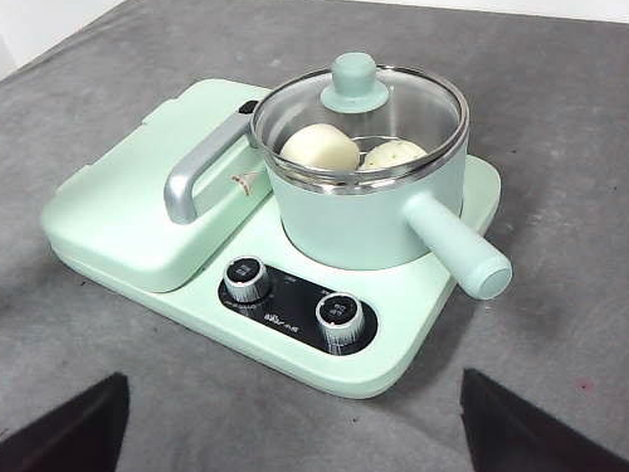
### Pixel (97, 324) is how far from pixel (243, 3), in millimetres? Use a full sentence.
The 3D distance between pixel (243, 3) and pixel (97, 324) comes to 677 millimetres.

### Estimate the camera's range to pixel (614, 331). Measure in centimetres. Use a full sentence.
From the viewpoint of this photo, pixel (614, 331) is 43.5 centimetres away.

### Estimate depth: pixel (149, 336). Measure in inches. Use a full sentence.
From where the picture was taken, pixel (149, 336) is about 19.6 inches away.

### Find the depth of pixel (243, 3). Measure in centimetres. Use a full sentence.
In this image, the depth of pixel (243, 3) is roughly 98.7 centimetres.

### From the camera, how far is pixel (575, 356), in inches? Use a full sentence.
Pixel (575, 356) is at a depth of 16.7 inches.

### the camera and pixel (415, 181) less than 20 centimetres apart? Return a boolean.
false

